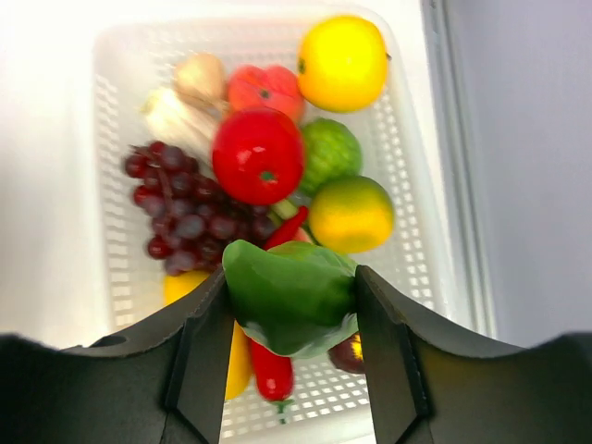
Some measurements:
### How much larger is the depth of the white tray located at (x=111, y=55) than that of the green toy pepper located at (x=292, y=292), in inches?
Depth difference is 6.7 inches.

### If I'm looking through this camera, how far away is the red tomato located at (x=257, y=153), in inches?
Looks like 10.5 inches.

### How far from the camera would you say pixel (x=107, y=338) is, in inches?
About 3.0 inches from the camera.

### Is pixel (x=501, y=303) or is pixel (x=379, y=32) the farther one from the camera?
Pixel (x=501, y=303) is more distant.

